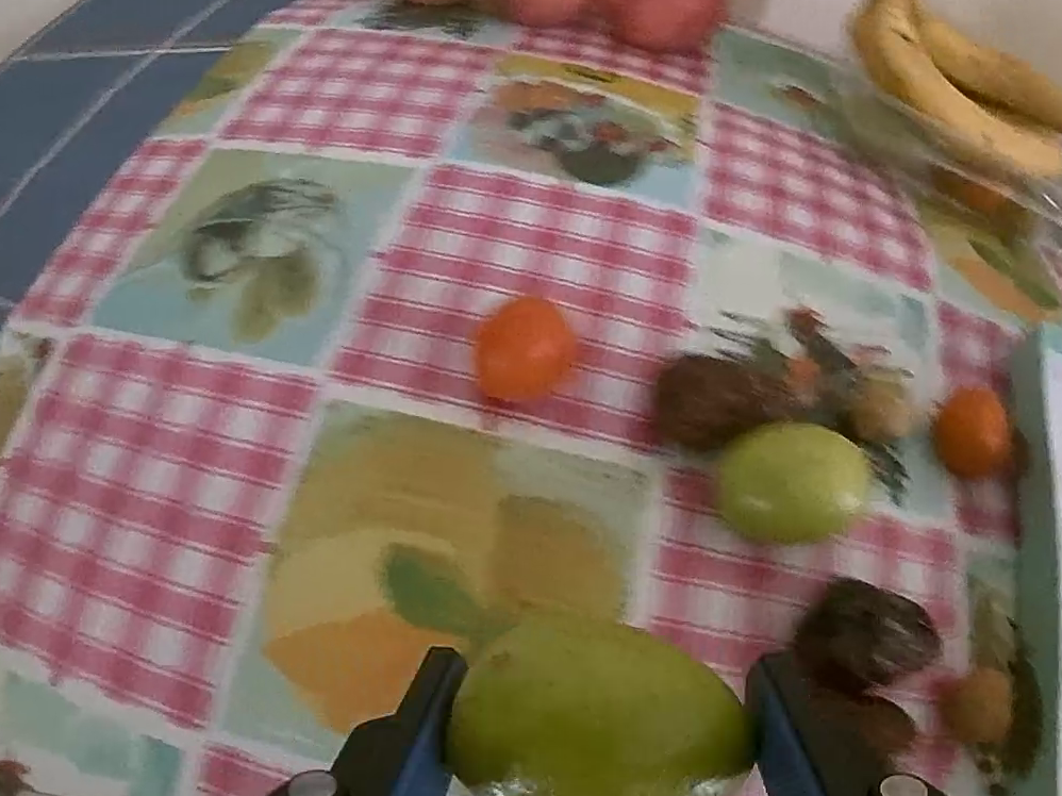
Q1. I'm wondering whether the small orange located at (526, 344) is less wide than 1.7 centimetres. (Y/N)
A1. N

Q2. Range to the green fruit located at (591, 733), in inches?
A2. 3.5 inches

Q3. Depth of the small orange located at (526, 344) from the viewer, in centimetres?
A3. 19.8 centimetres

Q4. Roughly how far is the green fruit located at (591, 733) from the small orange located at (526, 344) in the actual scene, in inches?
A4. 5.4 inches

